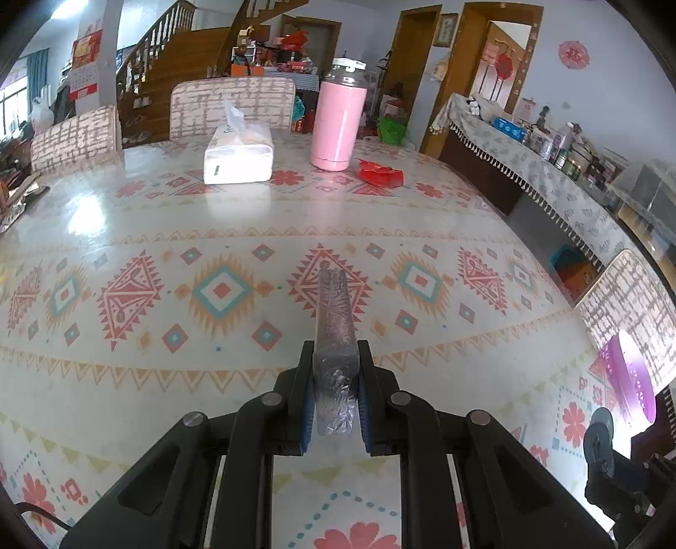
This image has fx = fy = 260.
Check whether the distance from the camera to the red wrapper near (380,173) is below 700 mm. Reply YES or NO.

YES.

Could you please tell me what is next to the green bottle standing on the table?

The bottle is actually pink, and a white tissue pack is near it.

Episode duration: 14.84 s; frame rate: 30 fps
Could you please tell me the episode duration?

It is 14.84 s.

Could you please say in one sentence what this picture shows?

A black gripper holds a slim, shiny wrapped item above a patterned table in a home.

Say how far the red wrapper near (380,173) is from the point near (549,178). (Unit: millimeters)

About 1001 mm.

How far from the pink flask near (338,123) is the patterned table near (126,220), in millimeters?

About 320 mm.

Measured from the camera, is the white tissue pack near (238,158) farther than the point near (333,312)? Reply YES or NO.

YES.

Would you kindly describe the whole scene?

A large table with a geometric and floral covering fills most of the view, with a few household items on its far side and patterned chairs around it. A black gripper reaches in from the bottom, holding a narrow wrapped item. Behind the table are a wooden staircase, doorways and a cluttered surface draped with a patterned cloth.

